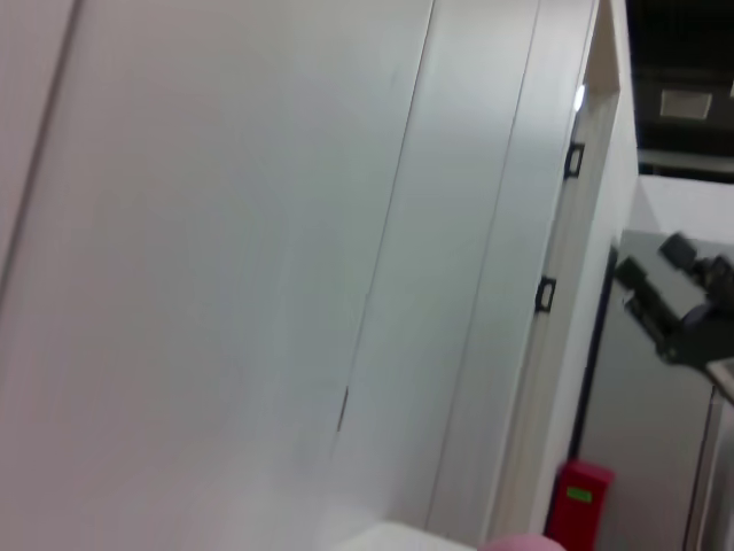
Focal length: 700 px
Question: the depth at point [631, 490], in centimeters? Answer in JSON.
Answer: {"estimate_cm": 90.0}

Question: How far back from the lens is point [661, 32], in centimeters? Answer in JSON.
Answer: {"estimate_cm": 190.2}

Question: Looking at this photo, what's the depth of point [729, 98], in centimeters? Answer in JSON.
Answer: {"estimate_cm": 180.1}

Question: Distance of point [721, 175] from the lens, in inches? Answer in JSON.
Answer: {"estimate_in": 69.7}

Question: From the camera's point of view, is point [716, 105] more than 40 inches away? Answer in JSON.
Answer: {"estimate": true}

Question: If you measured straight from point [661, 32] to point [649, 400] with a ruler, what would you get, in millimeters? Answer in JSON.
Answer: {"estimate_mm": 1356}

